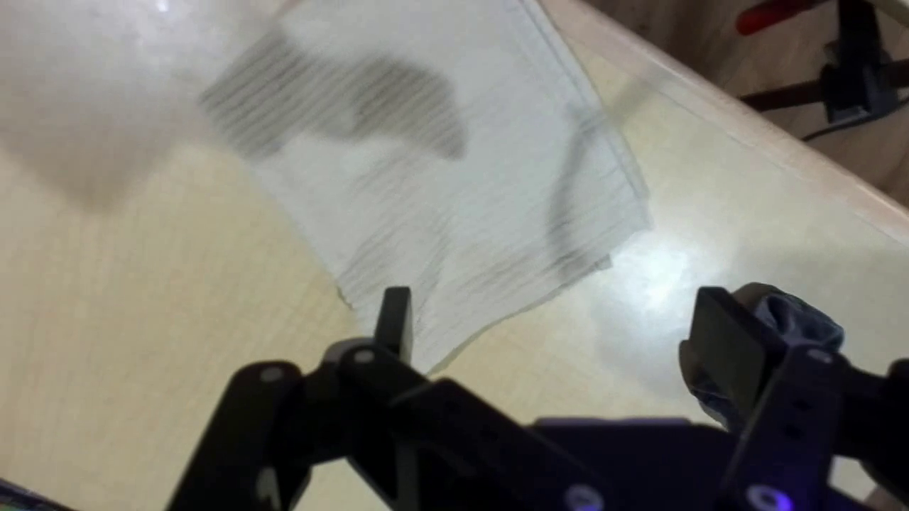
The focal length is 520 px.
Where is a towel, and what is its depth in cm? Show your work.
Pixel: (408, 112)
Edge pixels: (308, 240), (569, 50)
Span in pixels = sqrt((569 - 308)**2 + (240 - 50)**2) = 323 px
Real span ~ 19.2 cm
Depth = focal length * real span / span in pixels = 520 * 19.2 / 323 = 30.9 cm
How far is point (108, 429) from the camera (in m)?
0.36
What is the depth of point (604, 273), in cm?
33.6
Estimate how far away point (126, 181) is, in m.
0.32
